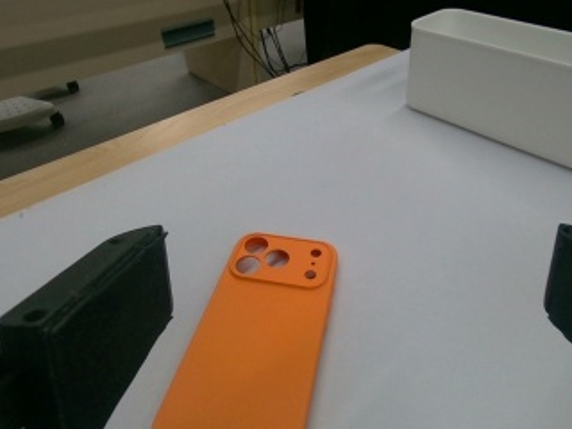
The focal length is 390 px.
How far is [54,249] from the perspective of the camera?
1.011ft

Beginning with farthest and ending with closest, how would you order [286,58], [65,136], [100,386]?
[286,58] > [65,136] > [100,386]

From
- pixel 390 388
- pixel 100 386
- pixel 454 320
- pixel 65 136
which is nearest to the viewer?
pixel 100 386

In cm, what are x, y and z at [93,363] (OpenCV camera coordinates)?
(-3.1, 2.5, 6.6)

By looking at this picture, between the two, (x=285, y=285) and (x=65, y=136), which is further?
(x=65, y=136)

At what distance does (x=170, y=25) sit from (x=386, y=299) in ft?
4.701

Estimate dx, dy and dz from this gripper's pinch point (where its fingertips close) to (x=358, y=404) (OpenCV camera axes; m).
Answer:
(0.021, 0.096, 0.095)

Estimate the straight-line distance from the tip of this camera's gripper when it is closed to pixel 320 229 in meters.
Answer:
0.198

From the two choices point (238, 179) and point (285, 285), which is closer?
point (285, 285)

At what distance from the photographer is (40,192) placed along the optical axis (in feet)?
1.290

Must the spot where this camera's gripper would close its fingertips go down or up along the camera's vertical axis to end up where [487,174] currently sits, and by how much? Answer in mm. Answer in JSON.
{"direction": "up", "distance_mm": 46}

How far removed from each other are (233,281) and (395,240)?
128 mm

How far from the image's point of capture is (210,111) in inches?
20.19

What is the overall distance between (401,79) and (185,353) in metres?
0.450

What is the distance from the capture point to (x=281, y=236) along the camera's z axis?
0.944ft

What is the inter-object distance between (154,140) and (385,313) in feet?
1.115

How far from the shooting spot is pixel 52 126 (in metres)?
1.724

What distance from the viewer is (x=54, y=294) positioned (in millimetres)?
64

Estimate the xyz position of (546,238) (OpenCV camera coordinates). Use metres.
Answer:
(0.206, 0.019, 0.290)

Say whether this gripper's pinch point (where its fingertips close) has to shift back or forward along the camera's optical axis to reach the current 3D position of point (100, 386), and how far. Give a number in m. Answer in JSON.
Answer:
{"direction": "back", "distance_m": 0.044}

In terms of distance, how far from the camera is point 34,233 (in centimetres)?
32.3

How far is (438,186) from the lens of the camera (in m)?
0.344

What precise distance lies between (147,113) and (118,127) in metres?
0.147

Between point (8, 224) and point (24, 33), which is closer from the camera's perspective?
point (8, 224)

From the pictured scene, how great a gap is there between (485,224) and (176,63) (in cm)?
221.8

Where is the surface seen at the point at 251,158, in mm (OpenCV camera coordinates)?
(-34, -56, 390)

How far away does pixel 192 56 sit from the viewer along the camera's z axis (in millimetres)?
2005
